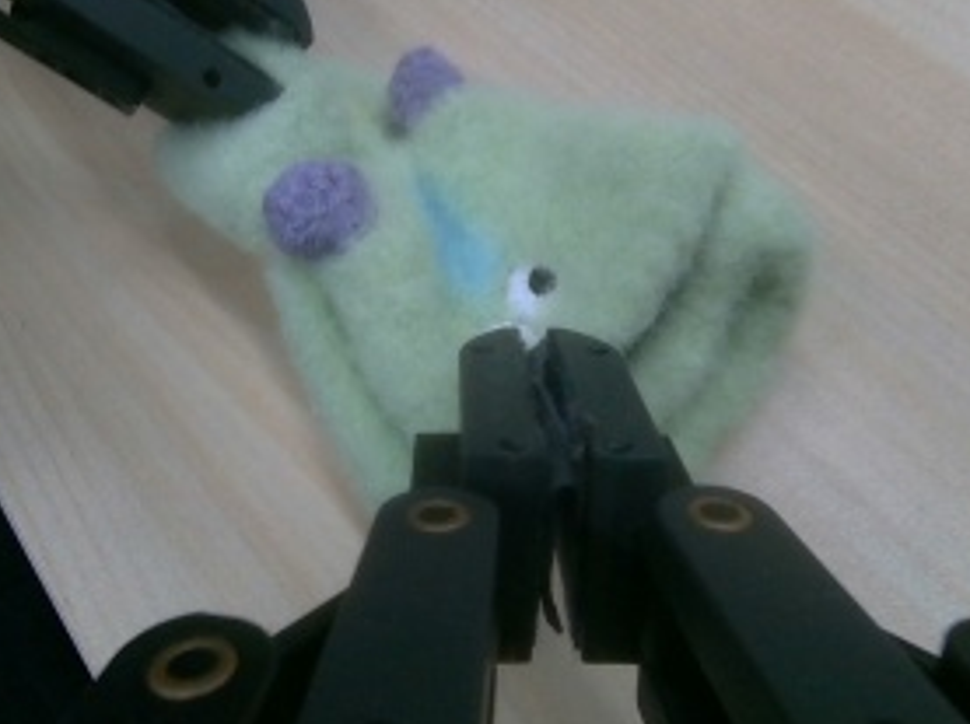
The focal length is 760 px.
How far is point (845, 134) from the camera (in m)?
0.144
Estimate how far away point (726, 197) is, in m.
0.104
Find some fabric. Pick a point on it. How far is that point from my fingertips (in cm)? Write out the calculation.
Where the fingertips would meet: pixel (521, 383), depth: about 11.2 cm
Fabric: pixel (453, 208), depth: about 11.4 cm
Ahead = object depth - fingertip depth = 11.4 - 11.2 = 0.2 cm
Right of the fingertips: about -1.0 cm
Down from the fingertips: about -2.6 cm
Distance = sqrt(ahead^2 + right^2 + down^2) = sqrt(0.2^2 + (-1.0)^2 + (-2.6)^2) = 2.8 cm
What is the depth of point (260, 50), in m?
0.119
